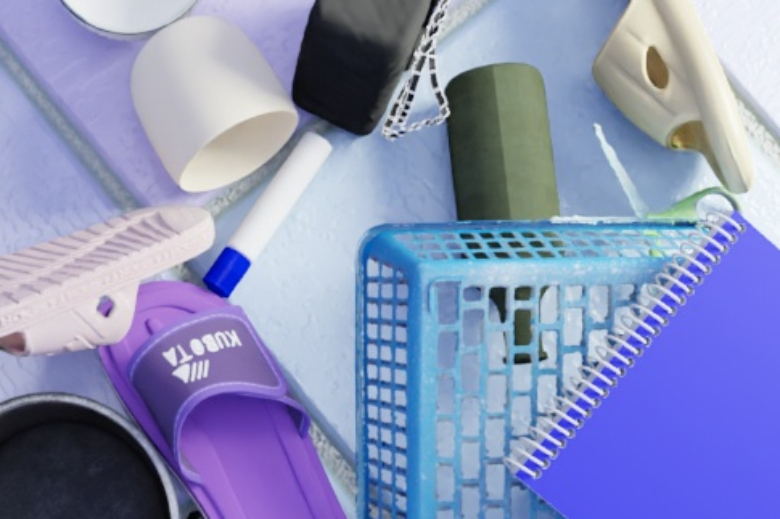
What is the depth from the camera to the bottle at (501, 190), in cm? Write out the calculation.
Edge pixels: (490, 64), (526, 362)
Actual size across the view ≈ 21.2 cm
Size in pixels = √((526 - 490)² + (362 - 64)²) = 300 px
Focal length ≈ 1480 px
Depth = focal length × actual size / size in pixels = 1480 × 21.2 / 300 = 104.6 cm
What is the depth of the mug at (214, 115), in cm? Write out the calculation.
Edge pixels: (166, 27), (252, 174)
Actual size across the view ≈ 12.0 cm
Size in pixels = √((252 - 166)² + (174 - 27)²) = 170 px
Depth = focal length × actual size / size in pixels = 1480 × 12.0 / 170 = 104.5 cm
